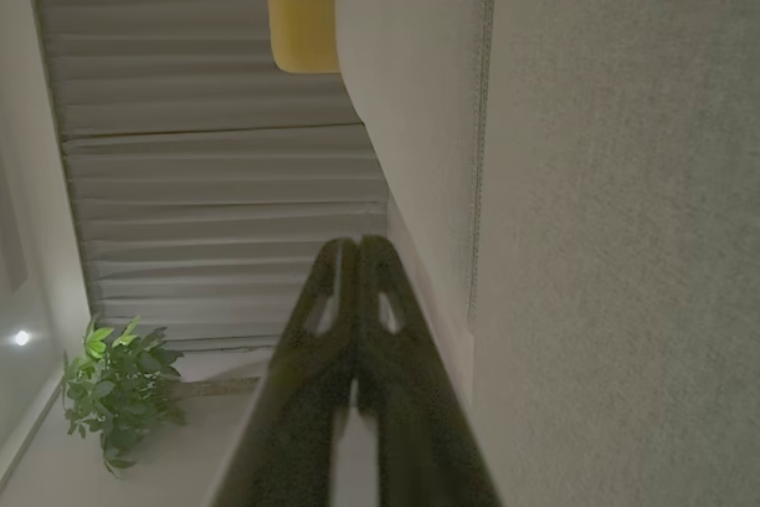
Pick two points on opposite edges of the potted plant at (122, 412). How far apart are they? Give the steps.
True size ≈ 79.3 cm
Edges: (118, 328), (126, 467)
Size in pixels = √((126 - 118)² + (467 - 328)²) = 139 px
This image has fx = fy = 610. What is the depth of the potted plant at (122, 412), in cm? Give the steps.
Depth = focal length · true size / size in pixels = 610 · 79.3 / 139 = 348.0 cm
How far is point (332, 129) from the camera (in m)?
3.918
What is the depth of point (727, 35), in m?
0.162
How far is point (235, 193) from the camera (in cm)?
402.5
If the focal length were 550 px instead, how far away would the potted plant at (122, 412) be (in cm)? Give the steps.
Depth = focal length · true size / size in pixels = 550 · 79.3 / 139 = 313.8 cm
